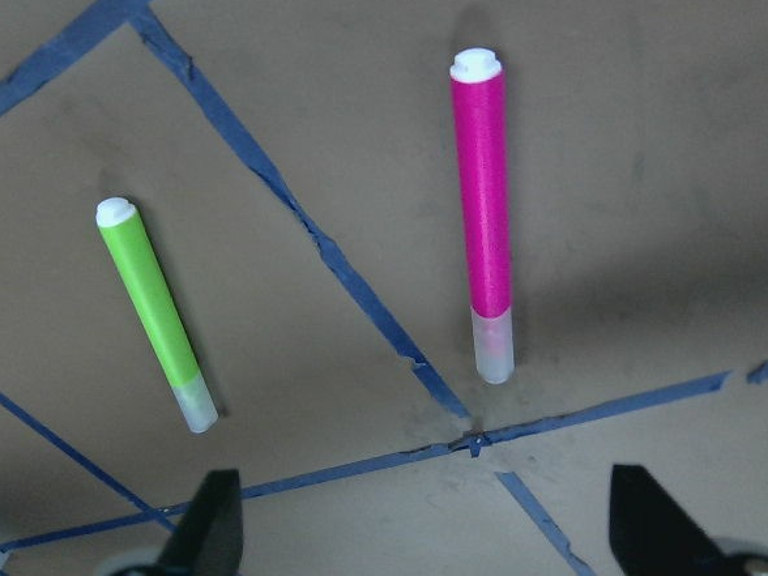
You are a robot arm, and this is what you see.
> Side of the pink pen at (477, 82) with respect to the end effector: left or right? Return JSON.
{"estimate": "right"}
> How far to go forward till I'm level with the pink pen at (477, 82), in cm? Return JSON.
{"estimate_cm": 2.5}
